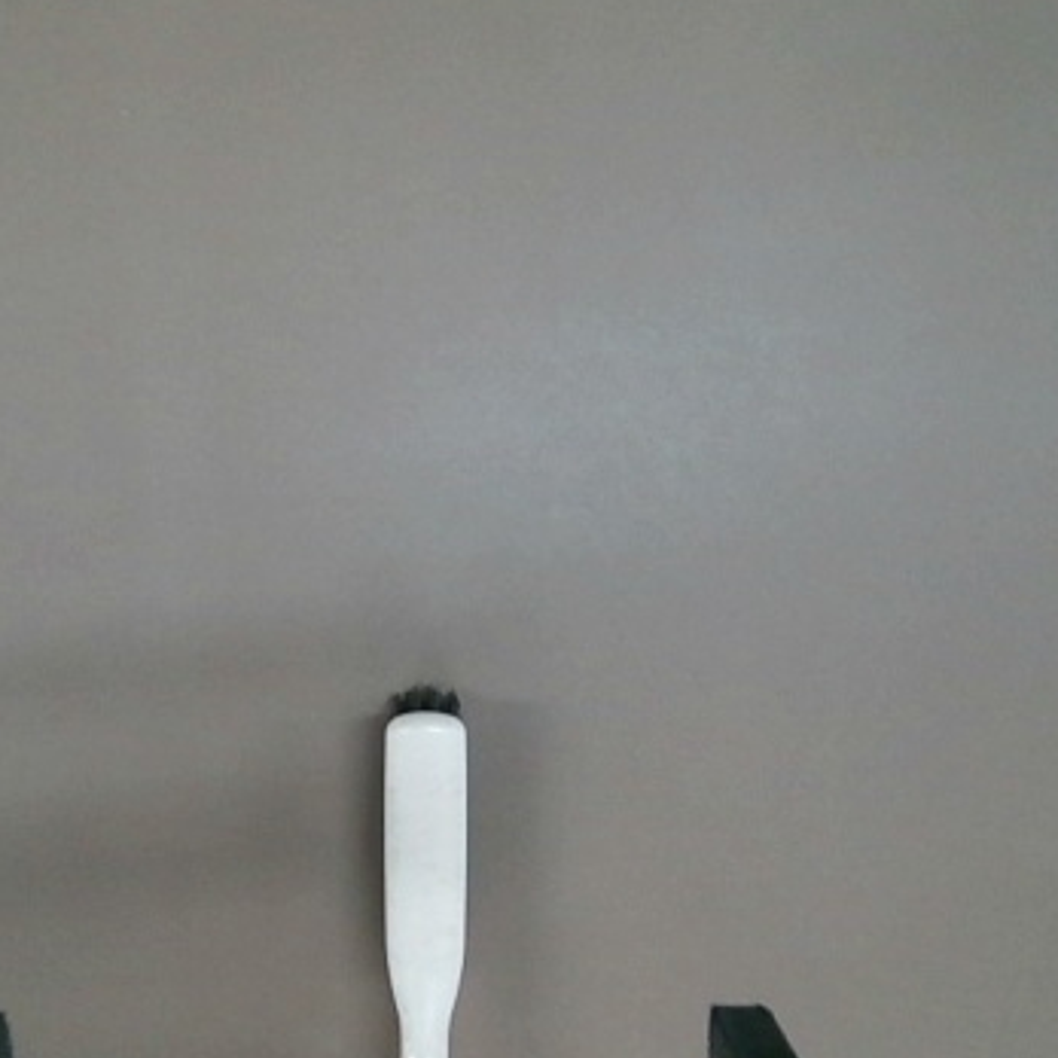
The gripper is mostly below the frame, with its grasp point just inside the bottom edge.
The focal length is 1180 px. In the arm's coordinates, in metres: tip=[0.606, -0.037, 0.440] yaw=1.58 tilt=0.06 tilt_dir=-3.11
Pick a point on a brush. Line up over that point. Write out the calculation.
Brush: pixel (422, 733)
Spot straight below the gripper: (413, 666)
Gap right in the image ~ 0.005 m
Gap up in the image ~ -0.026 m
Image right, in the arm's axes = (cos(yaw), sin(yaw)) = (cos(1.58), sin(1.58)) = (-0.009, 1.000)
Image up, in the arm's axes = (-sin(yaw), cos(yaw)) = (-1.000, -0.009)
Move = gap right * image right + gap up * image up = 0.005 * (-0.009, 1.000) + (-0.026) * (-1.000, -0.009) = (0.026, 0.005) m
New position = tip + move = (0.606, -0.037) + (0.026, 0.005) = (0.632, -0.032) m
Distance to move = sqrt(0.026**2 + 0.005**2) = 0.026 m
Lined up already (within 0.02 m)? 0.026 >= 0.02, so no
